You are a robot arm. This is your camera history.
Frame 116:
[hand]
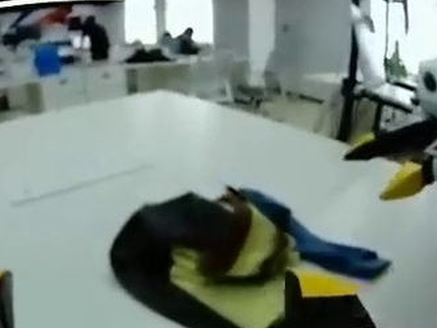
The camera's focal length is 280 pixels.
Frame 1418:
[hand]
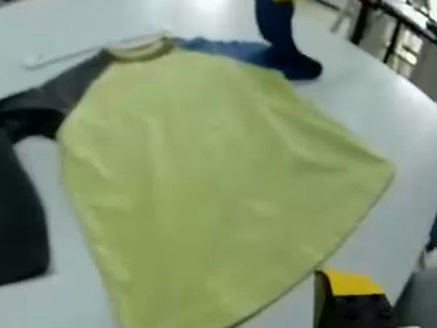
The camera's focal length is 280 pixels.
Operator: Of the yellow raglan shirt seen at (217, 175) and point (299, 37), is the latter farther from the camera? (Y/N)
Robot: Y.
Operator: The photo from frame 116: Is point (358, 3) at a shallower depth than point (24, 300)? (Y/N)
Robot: N.
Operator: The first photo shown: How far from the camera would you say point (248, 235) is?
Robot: 246 mm, roughly.
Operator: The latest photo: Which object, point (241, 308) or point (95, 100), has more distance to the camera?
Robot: It would be point (95, 100).
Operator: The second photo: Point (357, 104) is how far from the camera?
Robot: Close to 441 mm.
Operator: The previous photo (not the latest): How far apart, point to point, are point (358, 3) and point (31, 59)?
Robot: About 2304 mm, straight-line.
